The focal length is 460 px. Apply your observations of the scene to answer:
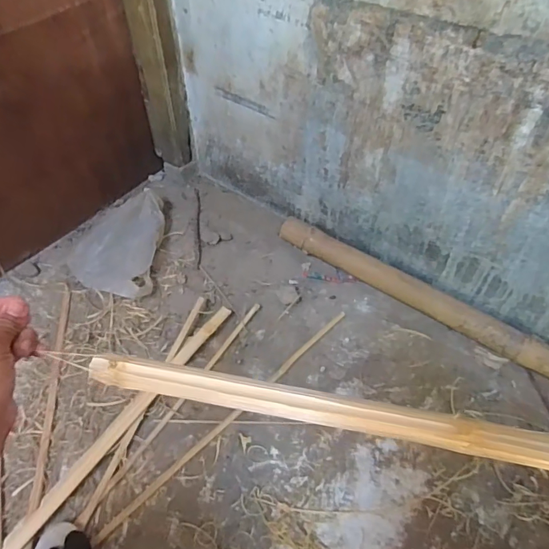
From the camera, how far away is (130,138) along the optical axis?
1.241 meters

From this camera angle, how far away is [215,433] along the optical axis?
2.880ft

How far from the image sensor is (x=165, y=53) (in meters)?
1.104

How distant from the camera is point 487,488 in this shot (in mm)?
810

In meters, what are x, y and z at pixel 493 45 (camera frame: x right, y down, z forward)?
(0.338, -0.352, 0.708)

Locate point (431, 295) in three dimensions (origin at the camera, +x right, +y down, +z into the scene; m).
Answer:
(0.349, 0.046, 1.021)

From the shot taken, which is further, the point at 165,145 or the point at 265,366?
the point at 165,145

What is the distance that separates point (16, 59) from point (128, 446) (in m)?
0.807

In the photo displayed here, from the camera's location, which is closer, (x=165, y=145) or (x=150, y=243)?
(x=150, y=243)

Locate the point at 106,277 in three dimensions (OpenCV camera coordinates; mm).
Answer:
(-391, 8, 1062)

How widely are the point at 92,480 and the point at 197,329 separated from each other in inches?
13.89

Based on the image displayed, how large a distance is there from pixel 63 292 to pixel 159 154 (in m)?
0.495

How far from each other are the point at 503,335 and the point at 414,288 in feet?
0.669

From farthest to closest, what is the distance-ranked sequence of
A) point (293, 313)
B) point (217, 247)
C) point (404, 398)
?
point (217, 247), point (293, 313), point (404, 398)

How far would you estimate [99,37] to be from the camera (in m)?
1.040

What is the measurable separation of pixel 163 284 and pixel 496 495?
31.84 inches

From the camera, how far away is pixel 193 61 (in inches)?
44.26

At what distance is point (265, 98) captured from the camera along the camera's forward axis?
1.053 meters

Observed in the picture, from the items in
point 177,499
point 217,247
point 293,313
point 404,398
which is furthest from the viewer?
point 217,247

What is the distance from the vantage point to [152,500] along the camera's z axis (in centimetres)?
80.5

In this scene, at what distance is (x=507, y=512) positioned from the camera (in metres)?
0.786

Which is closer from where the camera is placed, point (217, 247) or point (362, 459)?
point (362, 459)

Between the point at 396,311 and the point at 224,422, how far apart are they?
18.25 inches
